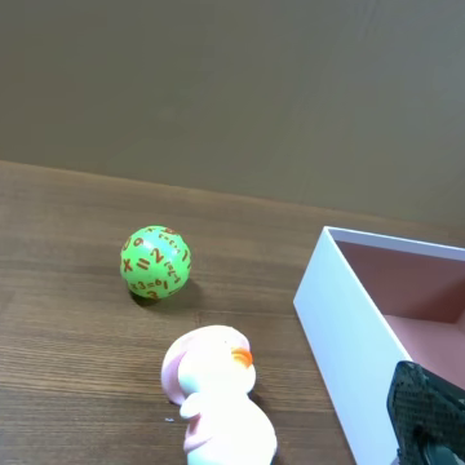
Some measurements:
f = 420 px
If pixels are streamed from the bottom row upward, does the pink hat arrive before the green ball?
yes
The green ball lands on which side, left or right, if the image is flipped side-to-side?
right
